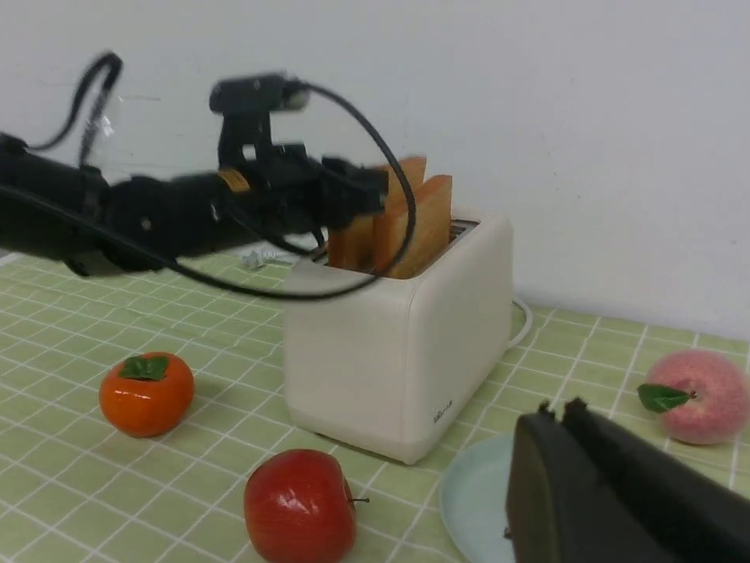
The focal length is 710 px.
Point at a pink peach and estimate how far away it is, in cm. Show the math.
Position in the image: (698, 372)
Endpoints: (688, 349), (717, 443)
Size in pixels = √((717 − 688)² + (443 − 349)²) = 98 px
Actual size ≈ 7.7 cm
Depth = focal length × actual size ÷ size in pixels = 710 × 7.7 ÷ 98 = 55.8 cm
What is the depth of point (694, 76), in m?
0.67
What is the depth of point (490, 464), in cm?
58.2
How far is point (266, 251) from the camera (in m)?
1.00
